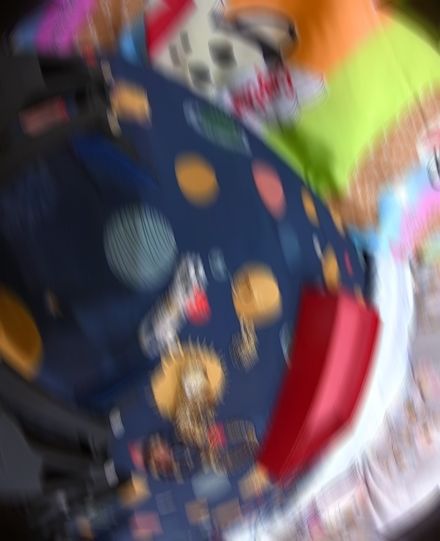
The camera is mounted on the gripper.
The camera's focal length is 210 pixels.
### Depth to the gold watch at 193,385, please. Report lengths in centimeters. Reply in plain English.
The distance from the camera to the gold watch at 193,385 comes out to 13.3 cm.

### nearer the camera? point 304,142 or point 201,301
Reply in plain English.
Checking point 304,142 against point 201,301, the one with less depth is point 201,301.

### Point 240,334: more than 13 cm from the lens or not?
Yes

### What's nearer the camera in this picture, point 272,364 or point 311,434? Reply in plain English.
Between point 311,434 and point 272,364, the nearer to the camera turns out to be point 272,364.

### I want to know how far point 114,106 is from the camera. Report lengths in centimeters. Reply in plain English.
Seen from the camera, point 114,106 lies at a depth of 10.7 cm.

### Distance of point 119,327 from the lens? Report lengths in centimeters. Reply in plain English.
Point 119,327 appears at a camera distance of 11.7 cm.

